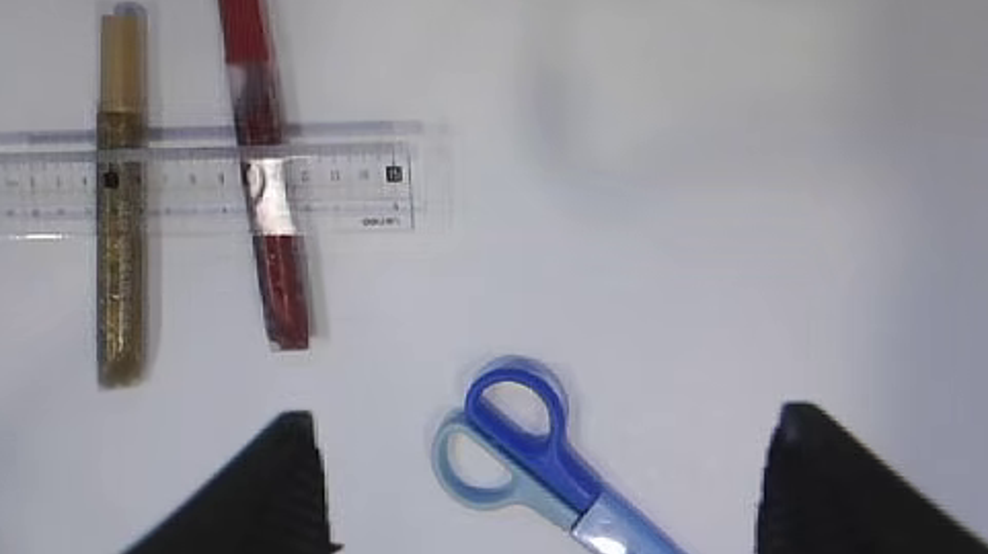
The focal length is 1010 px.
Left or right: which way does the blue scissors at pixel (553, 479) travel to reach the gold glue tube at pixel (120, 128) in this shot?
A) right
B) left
B) left
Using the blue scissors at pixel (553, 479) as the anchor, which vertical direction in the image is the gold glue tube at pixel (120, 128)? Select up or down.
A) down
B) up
B) up
